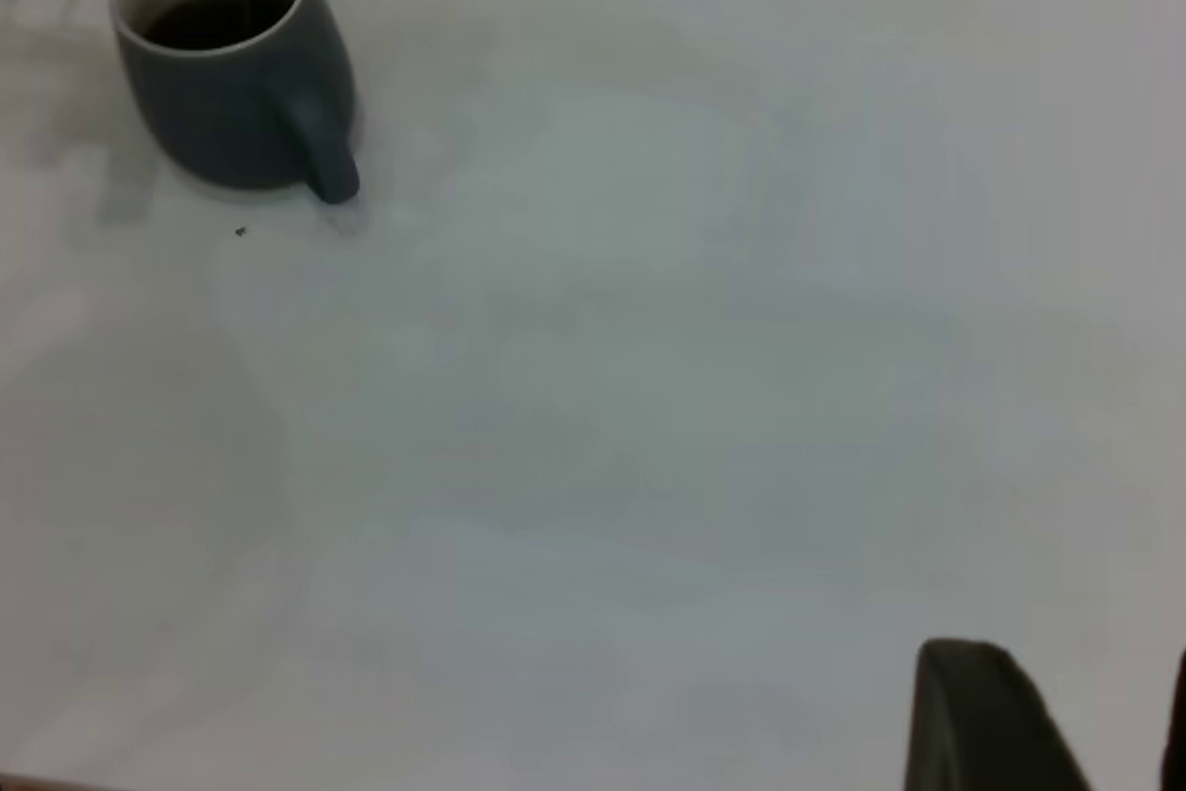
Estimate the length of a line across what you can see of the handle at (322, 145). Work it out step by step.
Actual size ≈ 6.1 cm
Edges: (293, 76), (346, 200)
Size in the image = √((346 − 293)² + (200 − 76)²) = 135 px
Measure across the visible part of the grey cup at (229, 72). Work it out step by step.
Actual size ≈ 9.0 cm
Edges: (138, 98), (342, 40)
Size in the image = √((342 − 138)² + (98 − 40)²) = 212 px
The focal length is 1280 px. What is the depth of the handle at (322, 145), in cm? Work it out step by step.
Distance = focal length × actual size / size in the image = 1280 × 6.1 / 135 = 57.8 cm
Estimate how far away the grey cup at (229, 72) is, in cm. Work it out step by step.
Distance = focal length × actual size / size in the image = 1280 × 9.0 / 212 = 54.3 cm
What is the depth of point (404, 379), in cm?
54.0
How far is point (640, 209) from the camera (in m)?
0.588
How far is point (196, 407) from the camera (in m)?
0.532
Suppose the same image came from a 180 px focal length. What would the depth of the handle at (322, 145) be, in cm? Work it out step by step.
Distance = focal length × actual size / size in the image = 180 × 6.1 / 135 = 8.1 cm
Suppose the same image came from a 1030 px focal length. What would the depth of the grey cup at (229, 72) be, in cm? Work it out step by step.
Distance = focal length × actual size / size in the image = 1030 × 9.0 / 212 = 43.7 cm
